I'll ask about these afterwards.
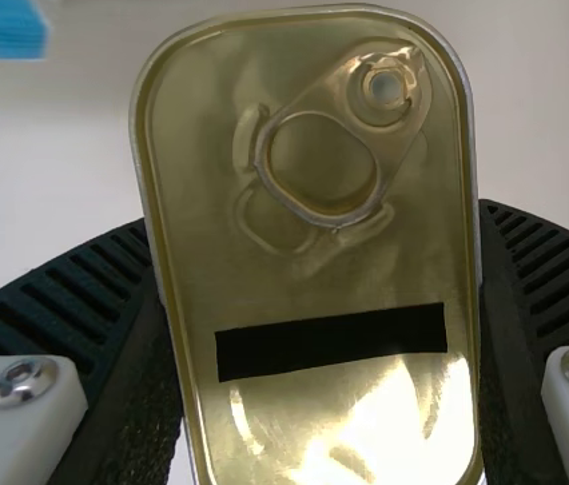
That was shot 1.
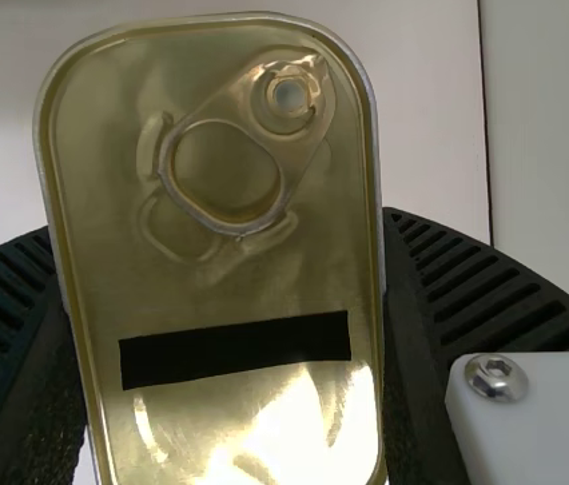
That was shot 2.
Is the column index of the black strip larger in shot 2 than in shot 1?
no
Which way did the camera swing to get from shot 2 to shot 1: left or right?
left
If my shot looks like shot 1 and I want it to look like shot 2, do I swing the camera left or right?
right
